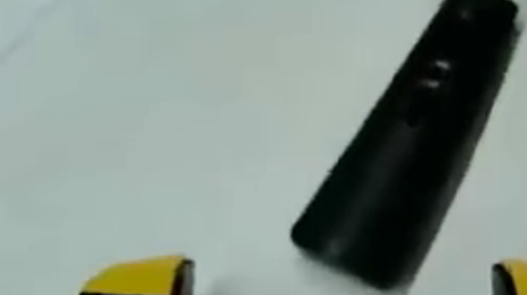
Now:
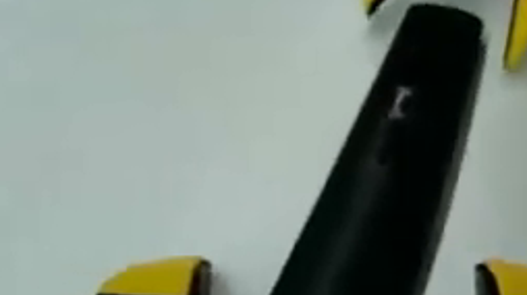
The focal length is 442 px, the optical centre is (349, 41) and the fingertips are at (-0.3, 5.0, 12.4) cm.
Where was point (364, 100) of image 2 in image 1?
[399, 69]
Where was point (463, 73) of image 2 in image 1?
[498, 48]
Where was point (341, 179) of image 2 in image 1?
[370, 136]
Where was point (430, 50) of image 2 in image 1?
[466, 29]
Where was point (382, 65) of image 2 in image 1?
[420, 39]
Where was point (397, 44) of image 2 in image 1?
[436, 22]
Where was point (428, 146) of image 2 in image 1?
[453, 115]
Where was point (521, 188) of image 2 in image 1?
out of view
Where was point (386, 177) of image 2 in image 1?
[412, 137]
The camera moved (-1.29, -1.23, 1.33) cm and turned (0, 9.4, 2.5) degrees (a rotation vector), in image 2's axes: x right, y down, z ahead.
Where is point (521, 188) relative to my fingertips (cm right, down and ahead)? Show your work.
Same point in image 1: out of view, so can't triangulate
Depth by eye ≈ 14.8 cm
Right of the camera ≈ 6.4 cm
Down from the camera ≈ 5.4 cm
From the fingertips = (right, down, depth) - fingertips = (6.4, 5.4, 14.8) - (-0.3, 5.0, 12.4) = (6.7, 0.4, 2.4) cm
Would the fingertips close on that exact spot? no
